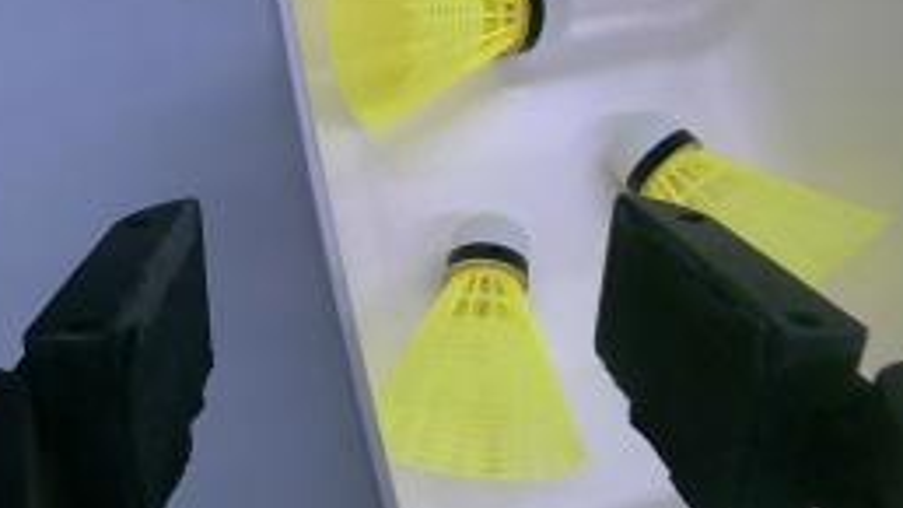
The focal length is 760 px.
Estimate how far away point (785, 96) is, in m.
0.261
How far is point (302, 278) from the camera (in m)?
0.263
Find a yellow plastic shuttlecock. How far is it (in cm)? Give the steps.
Pixel: (474, 411)
Edge pixels: (387, 383), (542, 339)
Span in the image = √((542 − 387)² + (383 − 339)²) = 161 px
Physical span ≈ 4.9 cm
Depth = focal length × physical span / span in the image = 760 × 4.9 / 161 = 23.1 cm
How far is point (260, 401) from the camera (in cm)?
25.4
